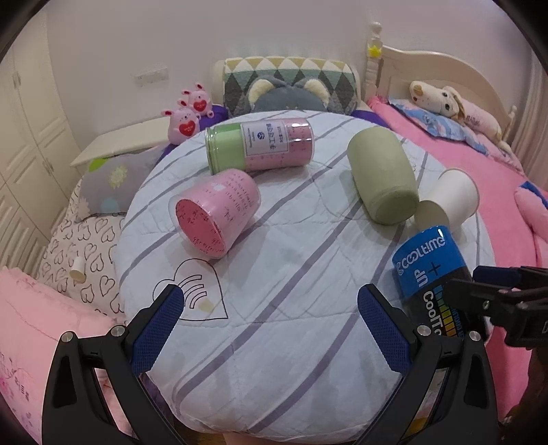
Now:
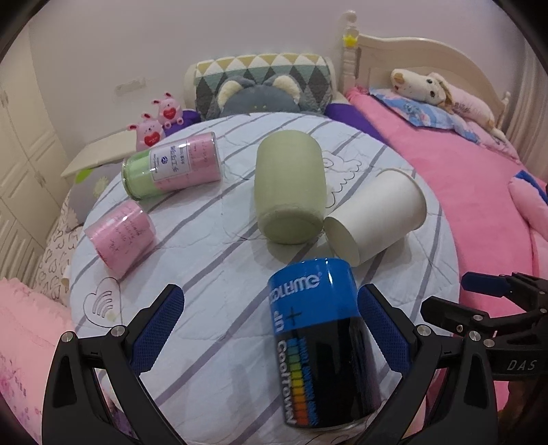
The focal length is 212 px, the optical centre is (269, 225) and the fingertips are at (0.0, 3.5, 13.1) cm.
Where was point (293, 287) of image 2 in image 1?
[429, 247]
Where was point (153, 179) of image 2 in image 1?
[246, 154]
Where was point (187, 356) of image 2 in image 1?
[326, 334]
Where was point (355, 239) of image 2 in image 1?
[448, 218]
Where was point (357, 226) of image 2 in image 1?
[447, 208]
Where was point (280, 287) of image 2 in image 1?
[417, 249]
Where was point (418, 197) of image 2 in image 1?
[476, 192]
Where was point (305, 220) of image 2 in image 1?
[414, 201]
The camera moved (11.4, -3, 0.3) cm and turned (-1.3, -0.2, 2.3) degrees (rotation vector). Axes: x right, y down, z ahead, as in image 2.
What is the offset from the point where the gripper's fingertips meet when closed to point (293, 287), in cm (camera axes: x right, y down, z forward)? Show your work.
Same point in image 1: (429, 247)
Lens distortion: too large to triangulate
Depth: about 12.2 cm
Right of the camera = (x - centre x) * depth / focal length = (293 - 269) * 12.2 / 212 = 1.4 cm
Down from the camera = (y - centre y) * depth / focal length = (287 - 225) * 12.2 / 212 = 3.6 cm
From the fingertips = (right, down, depth) - fingertips = (1.4, 3.6, 12.2) - (0.0, 3.5, 13.1) = (1.4, 0.1, -0.9) cm
Would the fingertips close on that exact spot? yes
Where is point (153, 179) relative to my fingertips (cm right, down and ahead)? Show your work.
Same point in image 1: (246, 154)
Lens distortion: too large to triangulate
Depth: about 23.1 cm
Right of the camera: about -14.4 cm
Down from the camera: about -5.6 cm
From the fingertips = (right, down, depth) - fingertips = (-14.4, -5.6, 23.1) - (0.0, 3.5, 13.1) = (-14.4, -9.1, 10.0) cm
Would the fingertips close on that exact spot? no
